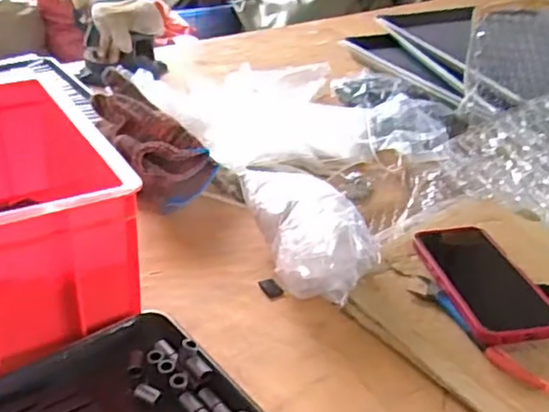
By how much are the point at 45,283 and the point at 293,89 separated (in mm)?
686

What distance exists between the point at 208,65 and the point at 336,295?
29.61 inches

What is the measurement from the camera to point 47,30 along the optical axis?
234.4 centimetres

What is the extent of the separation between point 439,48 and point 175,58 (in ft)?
1.731

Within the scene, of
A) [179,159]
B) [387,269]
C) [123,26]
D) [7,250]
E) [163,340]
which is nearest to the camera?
[7,250]

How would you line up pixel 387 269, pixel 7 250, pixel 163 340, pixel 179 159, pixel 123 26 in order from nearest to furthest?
pixel 7 250, pixel 163 340, pixel 387 269, pixel 179 159, pixel 123 26

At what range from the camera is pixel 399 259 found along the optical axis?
2.139 feet

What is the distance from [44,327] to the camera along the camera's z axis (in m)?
0.498

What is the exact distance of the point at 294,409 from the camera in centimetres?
48.8

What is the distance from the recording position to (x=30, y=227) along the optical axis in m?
0.451

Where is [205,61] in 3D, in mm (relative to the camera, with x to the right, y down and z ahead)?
(-140, -292, 1245)

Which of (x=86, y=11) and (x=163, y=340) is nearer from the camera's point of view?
(x=163, y=340)

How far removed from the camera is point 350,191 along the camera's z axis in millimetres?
787

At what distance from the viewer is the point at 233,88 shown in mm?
1034

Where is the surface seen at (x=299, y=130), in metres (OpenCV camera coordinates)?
(0.037, -0.112, 0.922)

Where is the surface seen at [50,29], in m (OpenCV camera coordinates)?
(-0.858, -0.677, 2.343)

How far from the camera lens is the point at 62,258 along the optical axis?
0.475 metres

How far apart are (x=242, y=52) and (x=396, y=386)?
0.929 meters

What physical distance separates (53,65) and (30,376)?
29.66 inches

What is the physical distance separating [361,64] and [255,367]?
87.8cm

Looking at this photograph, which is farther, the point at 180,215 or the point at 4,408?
the point at 180,215

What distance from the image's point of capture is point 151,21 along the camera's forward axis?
3.542ft

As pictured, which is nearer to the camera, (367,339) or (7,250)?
(7,250)
